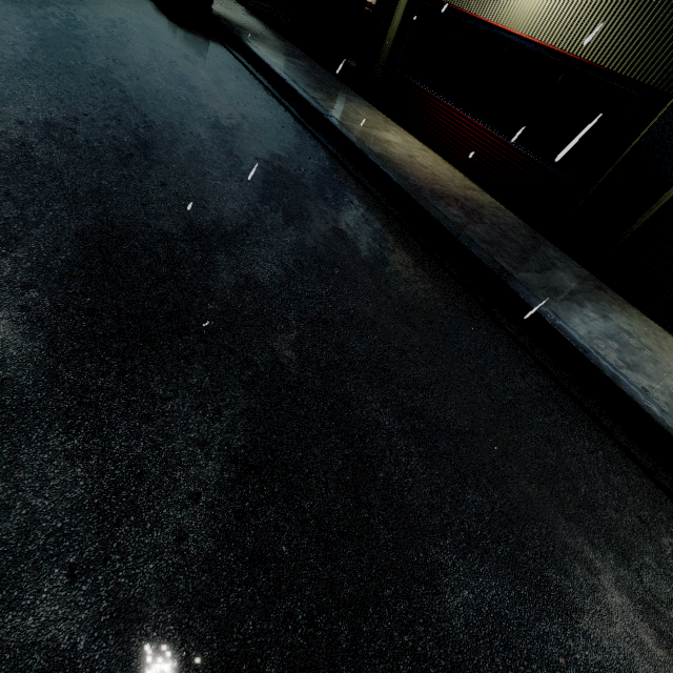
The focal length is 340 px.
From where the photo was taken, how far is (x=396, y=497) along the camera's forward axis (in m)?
2.14

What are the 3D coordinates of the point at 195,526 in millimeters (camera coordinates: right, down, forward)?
(-700, 939, 1665)

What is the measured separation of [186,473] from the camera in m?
1.81

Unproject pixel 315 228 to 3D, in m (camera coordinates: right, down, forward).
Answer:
(-0.25, -1.32, 4.12)

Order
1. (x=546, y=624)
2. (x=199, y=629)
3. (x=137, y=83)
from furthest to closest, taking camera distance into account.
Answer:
1. (x=137, y=83)
2. (x=546, y=624)
3. (x=199, y=629)

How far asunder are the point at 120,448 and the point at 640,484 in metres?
4.16

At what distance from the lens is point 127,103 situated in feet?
15.2

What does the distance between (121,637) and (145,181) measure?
3.75m

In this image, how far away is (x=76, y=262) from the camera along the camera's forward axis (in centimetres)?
250

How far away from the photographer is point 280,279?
126 inches

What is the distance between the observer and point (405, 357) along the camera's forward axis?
122 inches

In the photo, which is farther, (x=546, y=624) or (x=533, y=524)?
(x=533, y=524)

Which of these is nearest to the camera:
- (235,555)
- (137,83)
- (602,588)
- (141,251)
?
(235,555)

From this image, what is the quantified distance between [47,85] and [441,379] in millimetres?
5844

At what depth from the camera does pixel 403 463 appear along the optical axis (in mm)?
2322

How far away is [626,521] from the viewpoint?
8.80 feet

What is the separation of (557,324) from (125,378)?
4.40 meters

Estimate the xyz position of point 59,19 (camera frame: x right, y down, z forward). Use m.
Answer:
(-4.92, -5.63, 5.98)

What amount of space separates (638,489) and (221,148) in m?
6.11

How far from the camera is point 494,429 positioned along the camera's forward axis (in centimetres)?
286

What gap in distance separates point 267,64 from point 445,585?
10.5 metres

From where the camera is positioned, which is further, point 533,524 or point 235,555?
point 533,524

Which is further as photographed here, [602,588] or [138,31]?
[138,31]
